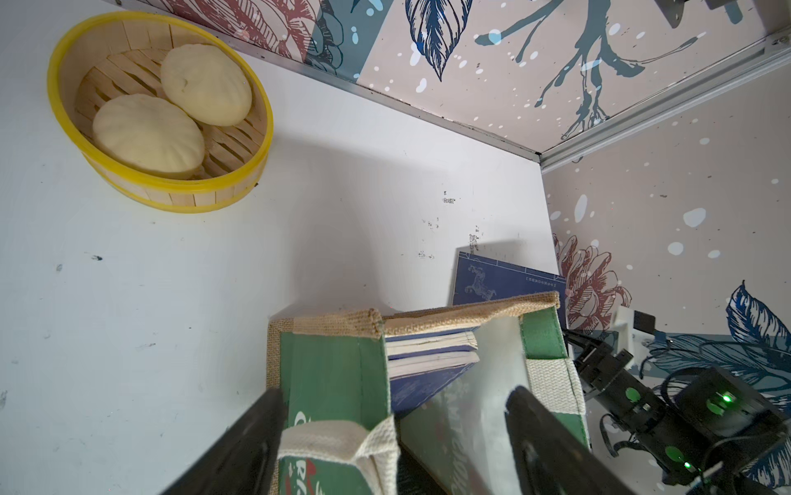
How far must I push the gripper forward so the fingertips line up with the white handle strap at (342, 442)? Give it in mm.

About 14 millimetres, forward only.

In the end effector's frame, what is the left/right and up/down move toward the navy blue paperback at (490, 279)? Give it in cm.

To center the navy blue paperback at (490, 279) on the tool axis, the gripper moves 17.7 centimetres to the right and 19.7 centimetres down.

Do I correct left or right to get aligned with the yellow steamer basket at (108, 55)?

For the yellow steamer basket at (108, 55), it's left.

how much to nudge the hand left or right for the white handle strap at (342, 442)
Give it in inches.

0.9 inches to the left, roughly.

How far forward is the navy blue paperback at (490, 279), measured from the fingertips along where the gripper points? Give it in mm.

Roughly 361 millimetres.

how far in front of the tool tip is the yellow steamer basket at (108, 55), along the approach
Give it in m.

0.245 metres ahead.

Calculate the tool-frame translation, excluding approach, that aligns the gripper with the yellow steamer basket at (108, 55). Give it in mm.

The in-plane displacement from the gripper axis to the yellow steamer basket at (108, 55) amounts to 268 millimetres to the left and 117 millimetres up.

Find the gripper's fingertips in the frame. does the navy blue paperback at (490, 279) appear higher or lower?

The navy blue paperback at (490, 279) is higher in the frame.

